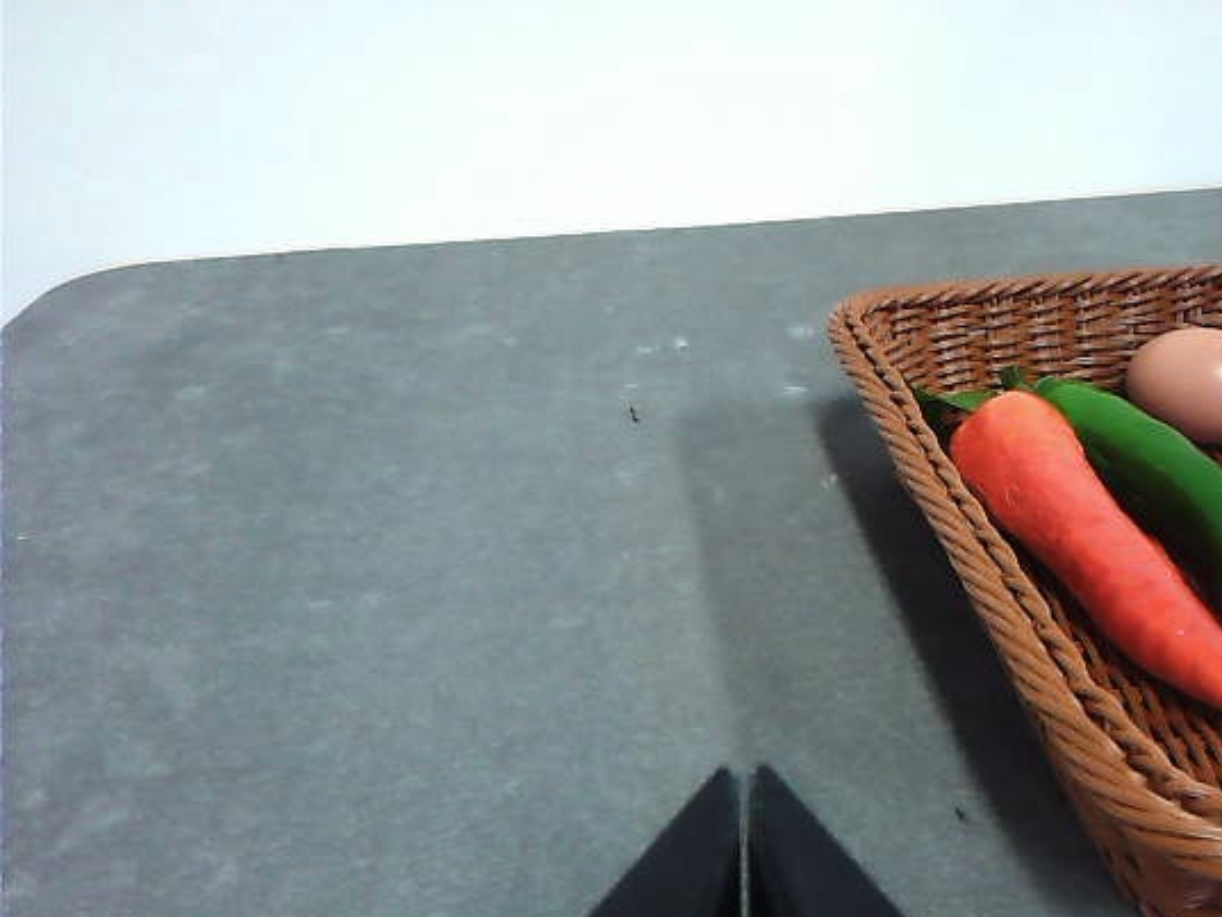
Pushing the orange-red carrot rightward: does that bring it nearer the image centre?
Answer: no
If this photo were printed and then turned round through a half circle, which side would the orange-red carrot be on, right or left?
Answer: left
